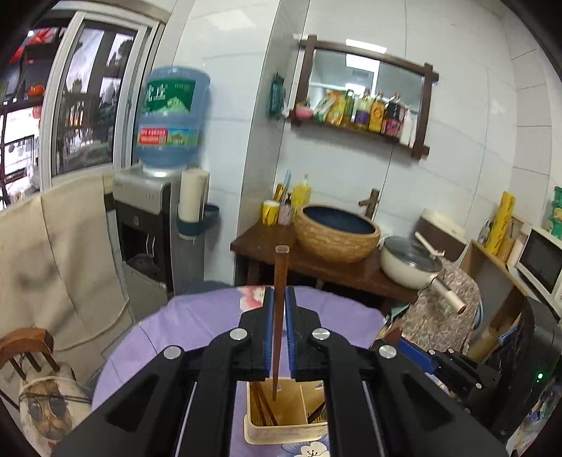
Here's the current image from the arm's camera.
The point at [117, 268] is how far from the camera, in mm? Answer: approximately 813mm
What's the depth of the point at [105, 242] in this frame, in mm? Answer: approximately 718mm
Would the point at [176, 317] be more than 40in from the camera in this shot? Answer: no
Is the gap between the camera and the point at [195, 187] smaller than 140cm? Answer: yes
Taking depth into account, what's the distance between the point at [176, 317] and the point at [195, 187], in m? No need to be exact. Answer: approximately 0.42m
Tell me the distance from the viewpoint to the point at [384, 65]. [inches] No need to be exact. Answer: approximately 31in
